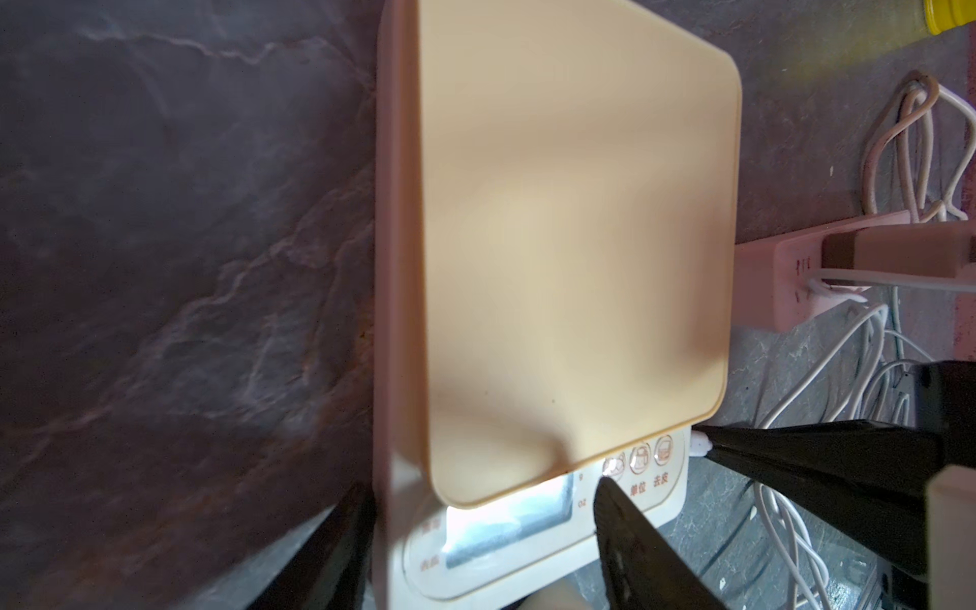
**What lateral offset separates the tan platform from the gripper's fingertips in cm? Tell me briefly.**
About 2.0 cm right.

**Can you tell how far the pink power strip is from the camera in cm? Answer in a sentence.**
It's 17.0 cm away.

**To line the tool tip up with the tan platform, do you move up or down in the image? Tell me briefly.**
Direction: up.

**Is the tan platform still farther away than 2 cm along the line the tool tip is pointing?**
yep

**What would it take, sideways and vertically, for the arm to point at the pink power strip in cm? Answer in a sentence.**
Adjust 14.4 cm right and 1.2 cm up.

